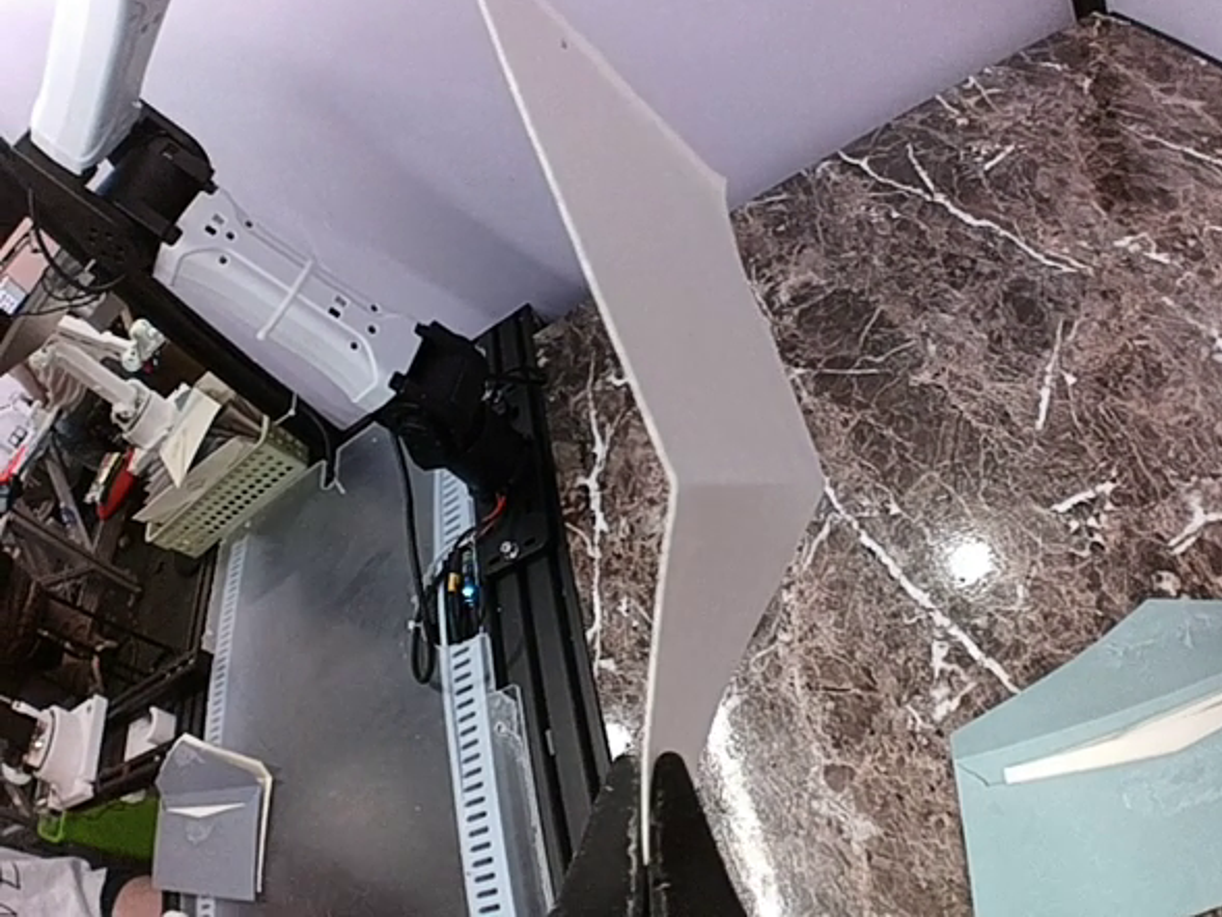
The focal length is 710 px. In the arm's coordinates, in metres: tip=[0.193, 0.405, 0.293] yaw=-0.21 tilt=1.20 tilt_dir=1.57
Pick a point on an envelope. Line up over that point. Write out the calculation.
Envelope: pixel (1187, 720)
Where the gripper would land: (919, 856)
Offset right in the image ~ 0.143 m
Offset up in the image ~ 0.030 m
Image right, in the arm's axes = (cos(yaw), sin(yaw)) = (cos(-0.21), sin(-0.21)) = (0.978, -0.208)
Image up, in the arm's axes = (-sin(yaw), cos(yaw)) = (0.208, 0.978)
Move = offset right * image right + offset up * image up = 0.143 * (0.978, -0.208) + 0.030 * (0.208, 0.978) = (0.146, 0.000) m
Goal = tip + move = (0.193, 0.405) + (0.146, 0.000) = (0.339, 0.405) m
Length of the move = sqrt(0.146**2 + 0.000**2) = 0.146 m
Already lined up (within 0.02 m)? 0.146 >= 0.02, so no
